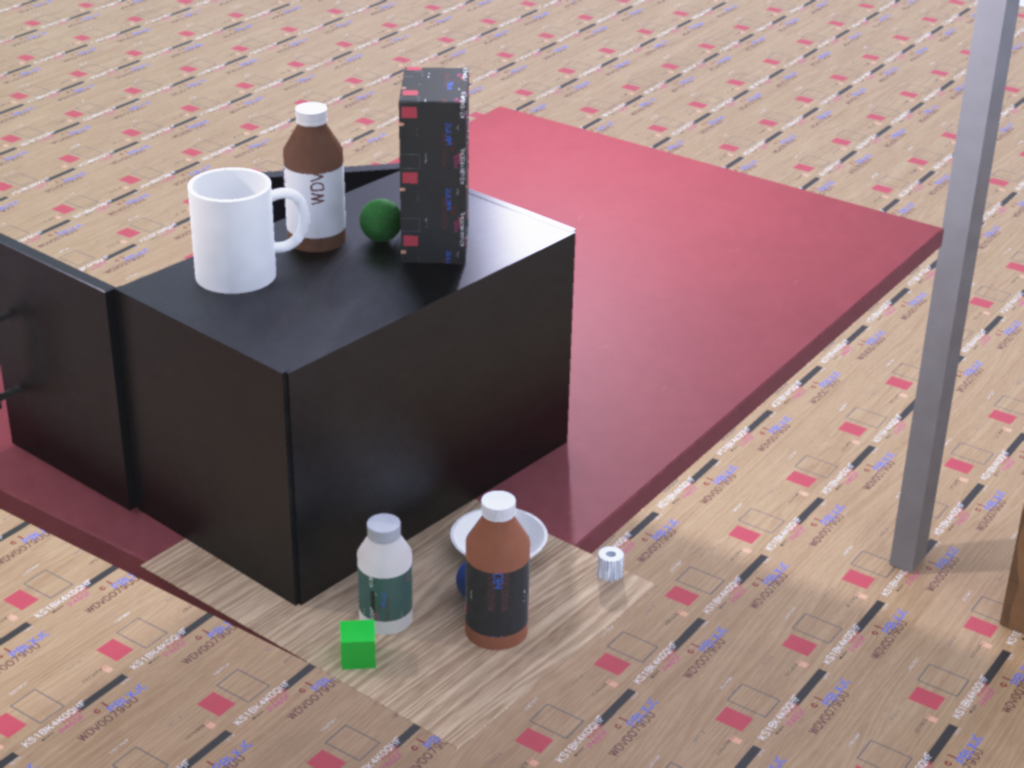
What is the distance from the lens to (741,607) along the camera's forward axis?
2951mm

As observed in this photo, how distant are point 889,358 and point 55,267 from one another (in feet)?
7.814

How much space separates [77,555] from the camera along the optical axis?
119.91 inches

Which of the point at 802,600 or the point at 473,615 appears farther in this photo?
the point at 802,600

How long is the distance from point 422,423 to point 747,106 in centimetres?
346.2

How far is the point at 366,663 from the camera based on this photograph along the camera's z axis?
1555 mm

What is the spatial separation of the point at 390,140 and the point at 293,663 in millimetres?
2190

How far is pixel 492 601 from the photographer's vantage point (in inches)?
61.23

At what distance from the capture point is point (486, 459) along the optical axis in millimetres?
1784

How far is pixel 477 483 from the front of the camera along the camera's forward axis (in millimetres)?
1787

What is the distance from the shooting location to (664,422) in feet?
6.335

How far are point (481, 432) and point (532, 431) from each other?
88 millimetres

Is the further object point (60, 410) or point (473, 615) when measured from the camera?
point (60, 410)

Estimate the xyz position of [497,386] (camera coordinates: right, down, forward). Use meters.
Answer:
(-0.015, 0.003, 1.754)

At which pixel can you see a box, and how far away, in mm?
(434,164), 1642 mm

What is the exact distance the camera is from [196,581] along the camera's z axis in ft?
5.460

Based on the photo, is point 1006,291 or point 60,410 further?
point 1006,291

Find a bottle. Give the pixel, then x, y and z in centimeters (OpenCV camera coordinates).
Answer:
[385,576], at (-11.4, 17.4, 156.6)

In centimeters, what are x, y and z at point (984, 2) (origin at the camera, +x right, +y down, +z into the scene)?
(69.0, -55.7, 253.8)
